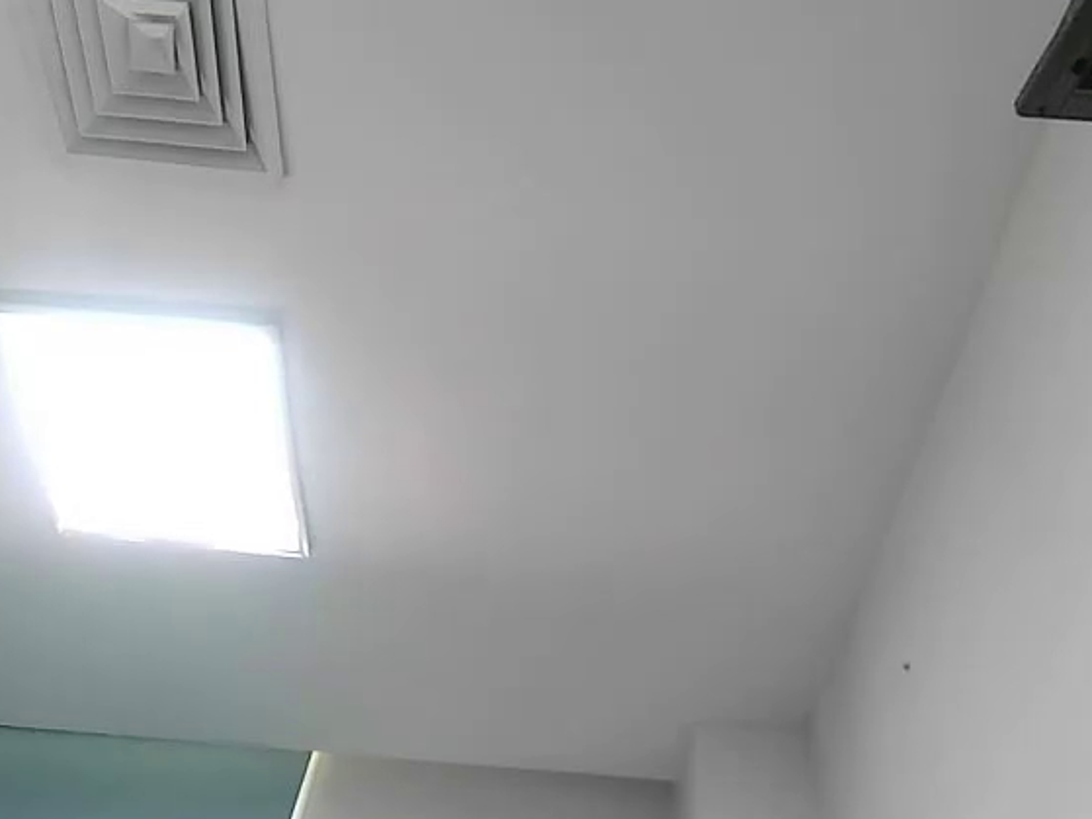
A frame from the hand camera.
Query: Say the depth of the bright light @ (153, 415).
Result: 1106 millimetres
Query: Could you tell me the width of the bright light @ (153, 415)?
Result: 343 millimetres
